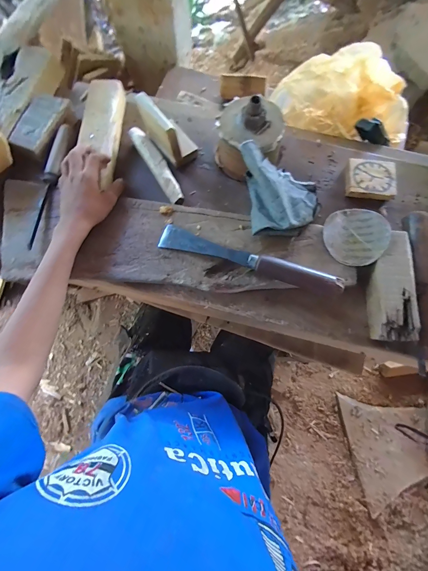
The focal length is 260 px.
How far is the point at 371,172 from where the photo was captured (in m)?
0.428

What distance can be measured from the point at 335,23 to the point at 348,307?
2.212 metres

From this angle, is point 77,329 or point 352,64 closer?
point 352,64

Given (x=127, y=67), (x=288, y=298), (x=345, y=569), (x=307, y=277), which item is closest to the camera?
(x=307, y=277)

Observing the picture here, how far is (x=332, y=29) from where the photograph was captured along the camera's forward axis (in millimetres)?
1675

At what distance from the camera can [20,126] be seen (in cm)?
44.7

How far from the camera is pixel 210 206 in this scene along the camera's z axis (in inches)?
17.41

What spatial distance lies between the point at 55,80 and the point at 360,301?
672 mm

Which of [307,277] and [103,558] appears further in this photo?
[307,277]

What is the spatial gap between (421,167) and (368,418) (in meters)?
0.952

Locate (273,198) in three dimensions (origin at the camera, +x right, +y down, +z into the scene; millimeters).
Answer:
(85, -125, 369)

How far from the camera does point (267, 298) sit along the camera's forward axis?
397 millimetres

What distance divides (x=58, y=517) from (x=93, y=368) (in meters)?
1.050

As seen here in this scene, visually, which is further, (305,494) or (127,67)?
(305,494)

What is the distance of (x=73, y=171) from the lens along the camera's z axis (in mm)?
382

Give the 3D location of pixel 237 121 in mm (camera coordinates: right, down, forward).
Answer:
(36, -255, 400)

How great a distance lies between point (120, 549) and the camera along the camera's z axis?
16.0 centimetres

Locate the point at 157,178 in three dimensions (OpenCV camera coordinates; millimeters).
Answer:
(-94, -177, 429)

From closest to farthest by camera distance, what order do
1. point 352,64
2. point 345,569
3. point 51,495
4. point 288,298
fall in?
point 51,495, point 288,298, point 352,64, point 345,569

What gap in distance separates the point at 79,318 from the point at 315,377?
1066mm

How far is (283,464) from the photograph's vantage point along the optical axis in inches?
38.80

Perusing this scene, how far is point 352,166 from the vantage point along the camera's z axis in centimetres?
43.0

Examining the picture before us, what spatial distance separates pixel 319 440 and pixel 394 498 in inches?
11.57
